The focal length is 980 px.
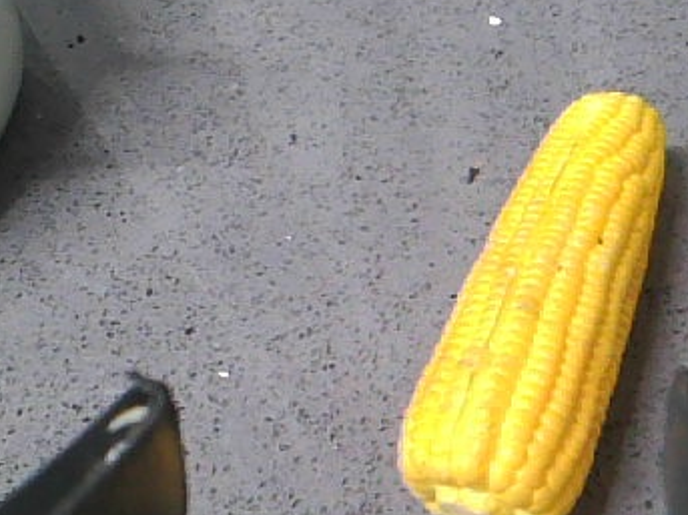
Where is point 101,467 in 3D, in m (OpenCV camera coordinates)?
(-0.023, 0.020, 0.097)

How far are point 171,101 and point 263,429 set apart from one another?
0.595 feet

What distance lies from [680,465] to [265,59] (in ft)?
1.21

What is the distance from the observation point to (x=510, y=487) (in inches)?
9.83

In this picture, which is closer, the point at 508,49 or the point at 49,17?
the point at 508,49

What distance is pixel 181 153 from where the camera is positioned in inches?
16.47

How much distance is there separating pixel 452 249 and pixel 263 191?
0.278ft

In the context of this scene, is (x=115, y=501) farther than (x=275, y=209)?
No

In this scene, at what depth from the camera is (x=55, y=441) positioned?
33.7 centimetres

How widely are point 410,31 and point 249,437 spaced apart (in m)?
0.21

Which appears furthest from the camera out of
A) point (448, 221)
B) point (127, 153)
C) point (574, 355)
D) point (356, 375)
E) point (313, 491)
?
point (127, 153)

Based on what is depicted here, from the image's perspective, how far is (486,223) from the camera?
0.36 meters

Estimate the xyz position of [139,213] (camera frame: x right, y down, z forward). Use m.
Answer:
(-0.081, -0.018, 0.400)

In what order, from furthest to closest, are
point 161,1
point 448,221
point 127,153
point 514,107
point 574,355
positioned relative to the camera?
point 161,1 > point 127,153 > point 514,107 > point 448,221 > point 574,355

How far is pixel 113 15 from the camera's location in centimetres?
49.8

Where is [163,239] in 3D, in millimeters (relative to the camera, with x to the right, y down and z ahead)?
(-70, -7, 388)

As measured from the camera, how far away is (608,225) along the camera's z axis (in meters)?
0.29

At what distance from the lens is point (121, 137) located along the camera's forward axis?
0.43 m

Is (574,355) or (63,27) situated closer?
(574,355)

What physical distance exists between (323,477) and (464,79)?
185mm

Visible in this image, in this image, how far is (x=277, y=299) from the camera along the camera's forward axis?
1.166 feet

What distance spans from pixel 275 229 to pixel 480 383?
14.2 cm

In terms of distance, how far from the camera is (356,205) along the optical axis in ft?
1.24
